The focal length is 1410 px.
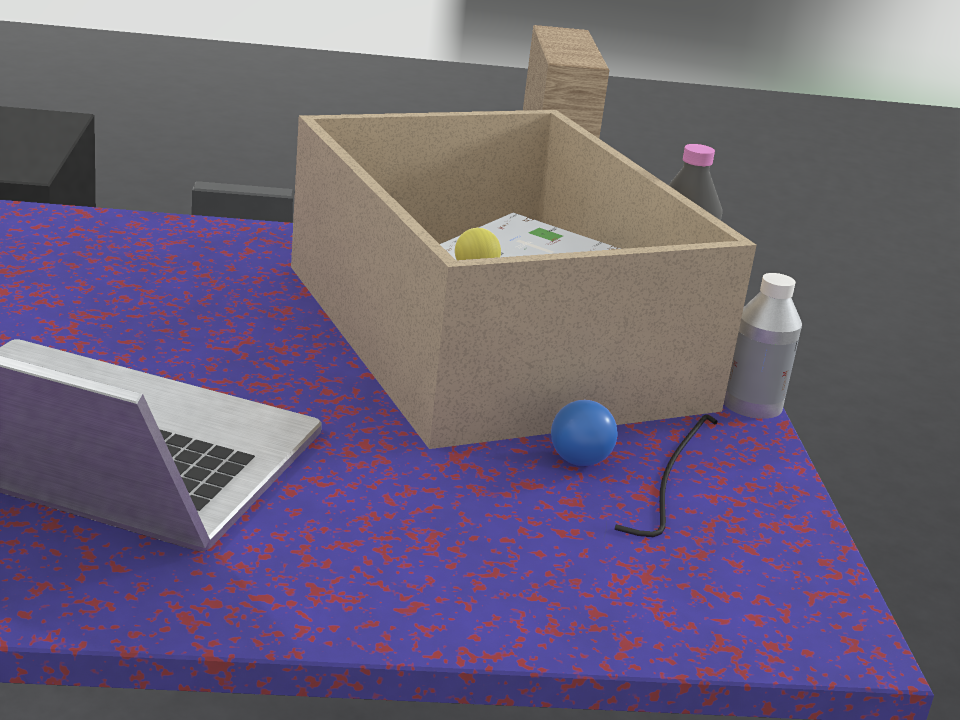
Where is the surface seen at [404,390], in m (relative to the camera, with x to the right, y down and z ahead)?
(-0.067, 0.027, 1.252)

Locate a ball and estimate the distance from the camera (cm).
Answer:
(584, 433), 117.8 cm

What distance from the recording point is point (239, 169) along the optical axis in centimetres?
435.6

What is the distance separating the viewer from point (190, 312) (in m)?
1.40

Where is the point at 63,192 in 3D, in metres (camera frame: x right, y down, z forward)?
(-0.936, -0.377, 3.168)

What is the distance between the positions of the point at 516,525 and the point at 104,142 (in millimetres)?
3636

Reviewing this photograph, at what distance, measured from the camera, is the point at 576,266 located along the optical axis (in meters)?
1.19

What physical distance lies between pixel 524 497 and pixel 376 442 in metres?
0.14

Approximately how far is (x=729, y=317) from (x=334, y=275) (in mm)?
392

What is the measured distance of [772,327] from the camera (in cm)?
128.9

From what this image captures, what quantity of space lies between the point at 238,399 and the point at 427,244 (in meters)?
0.22

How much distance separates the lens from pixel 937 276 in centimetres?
417.3

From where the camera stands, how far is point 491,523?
3.663 feet

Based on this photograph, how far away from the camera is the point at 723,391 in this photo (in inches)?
52.06

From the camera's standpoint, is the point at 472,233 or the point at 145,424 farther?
the point at 472,233

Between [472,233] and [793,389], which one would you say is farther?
[793,389]

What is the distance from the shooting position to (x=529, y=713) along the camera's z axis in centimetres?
223.0

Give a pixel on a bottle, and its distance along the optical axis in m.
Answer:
(764,350), 1.298 m

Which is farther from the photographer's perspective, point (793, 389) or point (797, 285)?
point (797, 285)
